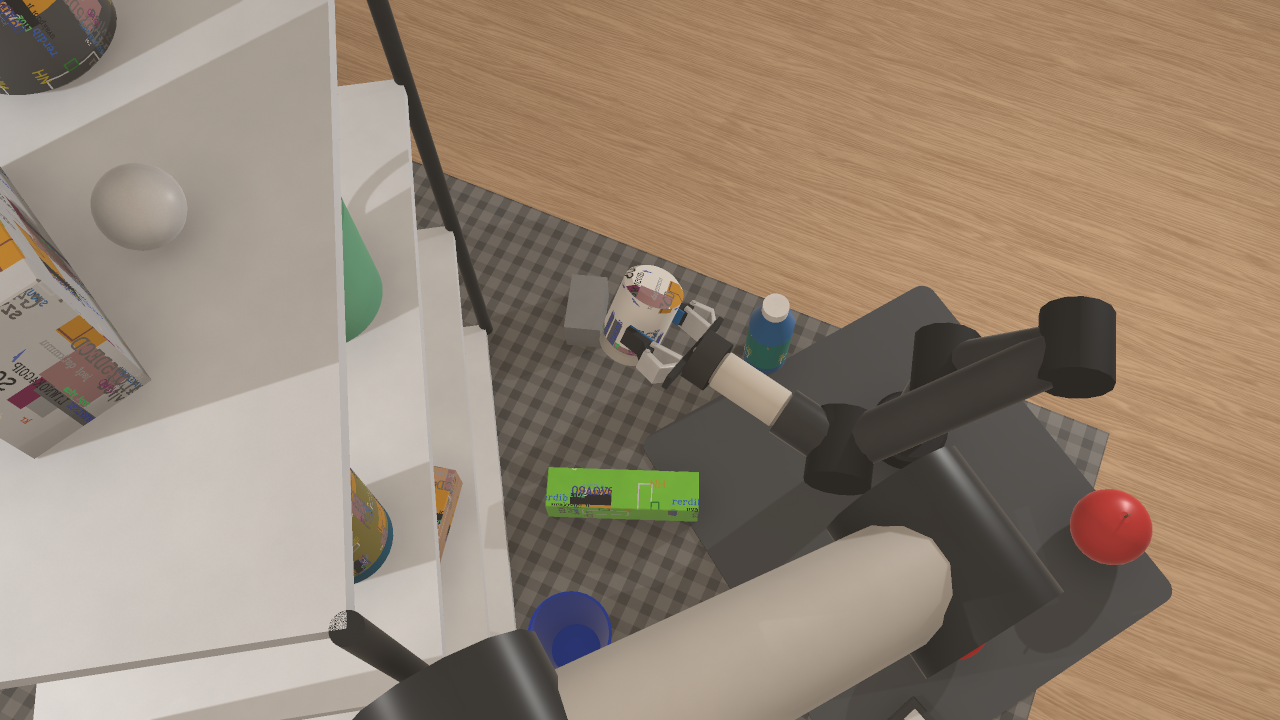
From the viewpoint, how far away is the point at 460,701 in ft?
1.498

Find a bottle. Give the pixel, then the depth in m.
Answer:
[769, 334], 1.151 m

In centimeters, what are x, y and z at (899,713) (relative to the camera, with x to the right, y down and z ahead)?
(27.0, 36.8, 105.8)

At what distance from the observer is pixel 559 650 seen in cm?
110.2

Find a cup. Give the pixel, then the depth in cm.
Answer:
[571,626], 111.2 cm

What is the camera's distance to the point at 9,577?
44.5cm

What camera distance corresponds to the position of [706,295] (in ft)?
4.226

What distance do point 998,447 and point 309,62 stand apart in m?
0.914

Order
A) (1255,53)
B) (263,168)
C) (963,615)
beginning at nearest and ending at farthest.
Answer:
(263,168), (963,615), (1255,53)

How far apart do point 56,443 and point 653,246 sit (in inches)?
69.10

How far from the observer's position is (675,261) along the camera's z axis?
7.086 ft

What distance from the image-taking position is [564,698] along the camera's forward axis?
1.612 feet

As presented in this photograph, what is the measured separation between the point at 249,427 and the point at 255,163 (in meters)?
0.151

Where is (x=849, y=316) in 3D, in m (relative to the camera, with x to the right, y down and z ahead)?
(0.433, -0.090, 2.100)

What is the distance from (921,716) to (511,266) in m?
0.718

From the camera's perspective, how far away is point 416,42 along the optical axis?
2.422 m

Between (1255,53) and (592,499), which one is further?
(1255,53)

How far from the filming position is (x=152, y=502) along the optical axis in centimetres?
45.9

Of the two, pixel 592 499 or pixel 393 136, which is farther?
pixel 592 499
